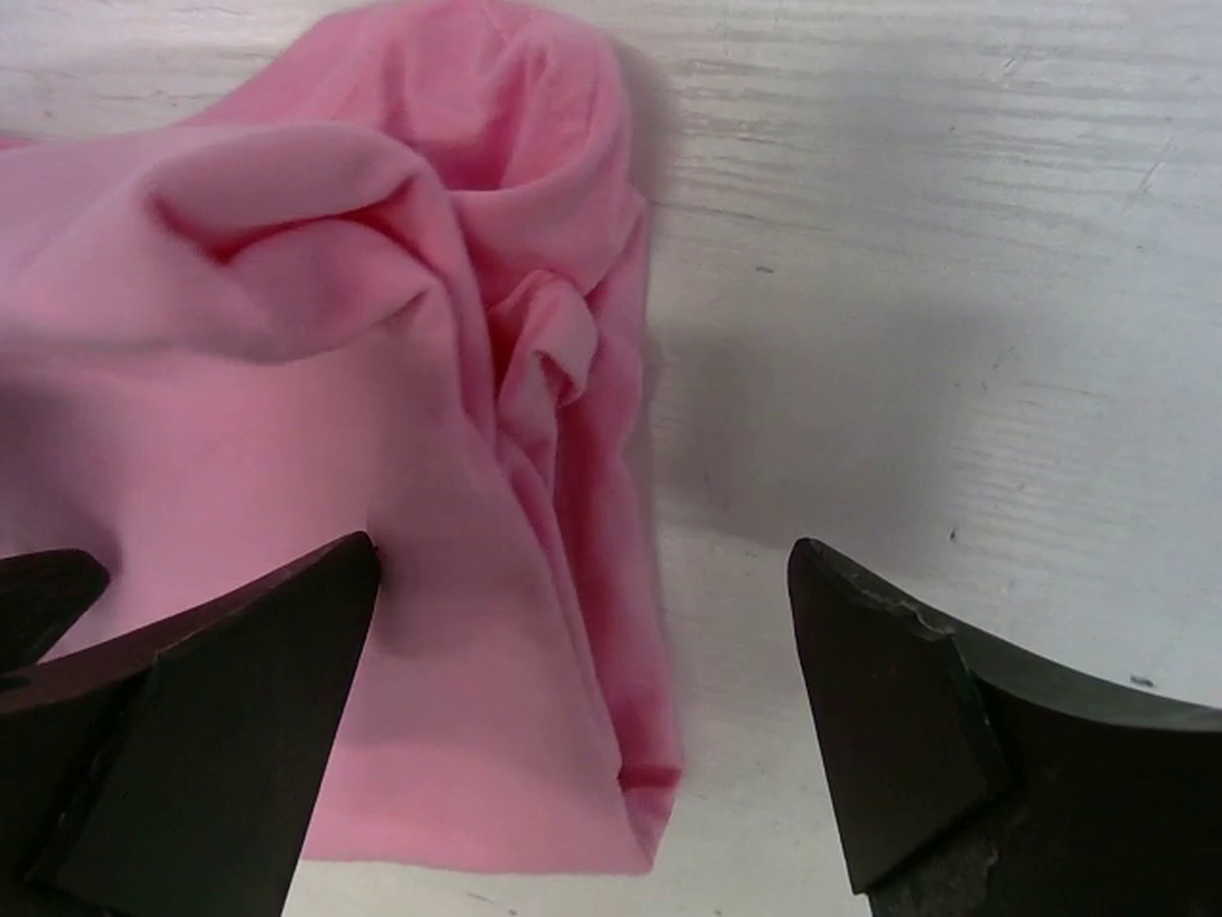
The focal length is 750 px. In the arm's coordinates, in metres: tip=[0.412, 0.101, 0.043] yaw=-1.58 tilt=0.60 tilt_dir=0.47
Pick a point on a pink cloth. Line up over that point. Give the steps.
Pink cloth: pixel (329, 306)
Where the gripper would land: (579, 553)
Offset right in the picture ≈ -0.034 m
Offset up in the picture ≈ 0.050 m
Picture right, in the arm's axes = (cos(yaw), sin(yaw)) = (cos(-1.58), sin(-1.58)) = (-0.009, -1.000)
Picture up, in the arm's axes = (-sin(yaw), cos(yaw)) = (1.000, -0.009)
Move = offset right × picture right + offset up × picture up = -0.034 × (-0.009, -1.000) + 0.050 × (1.000, -0.009) = (0.050, 0.034) m
Target = tip + move = (0.412, 0.101) + (0.050, 0.034) = (0.462, 0.135) m
Length of the move = √(0.050² + 0.034²) = 0.060 m
Already lined up (within 0.02 m)? 0.060 ≥ 0.02, so no
